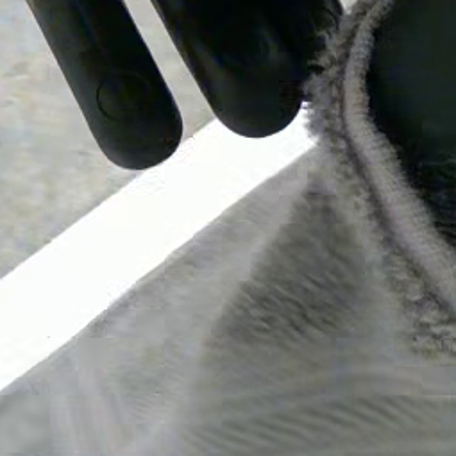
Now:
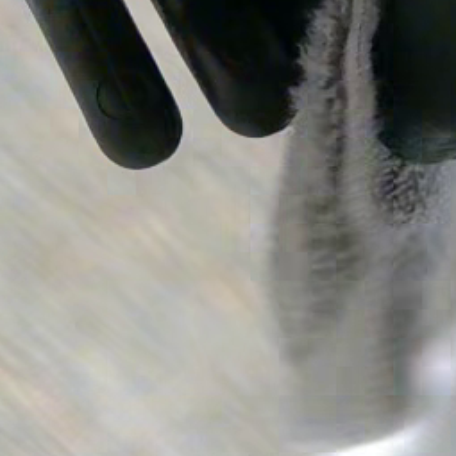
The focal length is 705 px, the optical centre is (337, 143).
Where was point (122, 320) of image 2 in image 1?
out of view
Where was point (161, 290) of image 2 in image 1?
out of view
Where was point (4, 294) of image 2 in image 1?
out of view
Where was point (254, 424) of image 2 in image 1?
out of view
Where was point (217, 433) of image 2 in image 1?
out of view
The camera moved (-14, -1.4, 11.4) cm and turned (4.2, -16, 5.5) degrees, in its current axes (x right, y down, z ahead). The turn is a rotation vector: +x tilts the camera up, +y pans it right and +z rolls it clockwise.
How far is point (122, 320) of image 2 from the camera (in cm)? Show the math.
Match in image 1: out of view, so can't triangulate
Depth ≈ 51.9 cm
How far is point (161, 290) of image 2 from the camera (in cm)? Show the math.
Match in image 1: out of view, so can't triangulate
Depth ≈ 52.5 cm
